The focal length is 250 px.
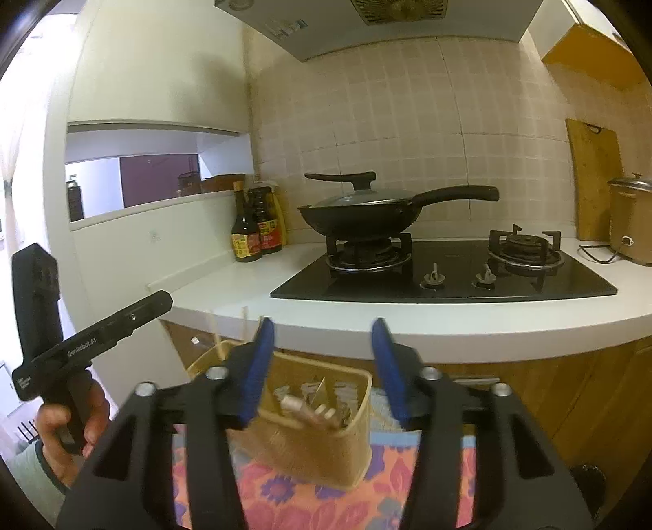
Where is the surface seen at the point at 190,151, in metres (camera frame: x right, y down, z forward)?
(-0.630, -0.531, 0.962)

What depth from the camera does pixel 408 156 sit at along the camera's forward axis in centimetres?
76.1

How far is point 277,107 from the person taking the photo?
862 millimetres

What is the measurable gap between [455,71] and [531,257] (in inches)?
26.47

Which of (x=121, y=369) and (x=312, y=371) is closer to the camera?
(x=312, y=371)

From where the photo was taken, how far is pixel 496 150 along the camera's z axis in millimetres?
631

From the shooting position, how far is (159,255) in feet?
1.895

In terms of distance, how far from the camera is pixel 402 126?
732 millimetres

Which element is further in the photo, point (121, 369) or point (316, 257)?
point (316, 257)

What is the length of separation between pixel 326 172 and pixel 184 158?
0.832m

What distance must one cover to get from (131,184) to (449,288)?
2039mm

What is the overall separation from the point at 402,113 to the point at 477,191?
560mm

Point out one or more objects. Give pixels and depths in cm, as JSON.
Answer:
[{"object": "gas hob", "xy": [448, 281], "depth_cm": 43.0}]

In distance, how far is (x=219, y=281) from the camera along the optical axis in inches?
25.30

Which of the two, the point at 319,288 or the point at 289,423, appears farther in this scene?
the point at 319,288

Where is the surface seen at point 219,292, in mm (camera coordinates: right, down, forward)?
(-254, 65, 565)

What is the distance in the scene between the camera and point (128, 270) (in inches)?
19.16

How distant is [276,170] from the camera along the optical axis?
3.123 ft
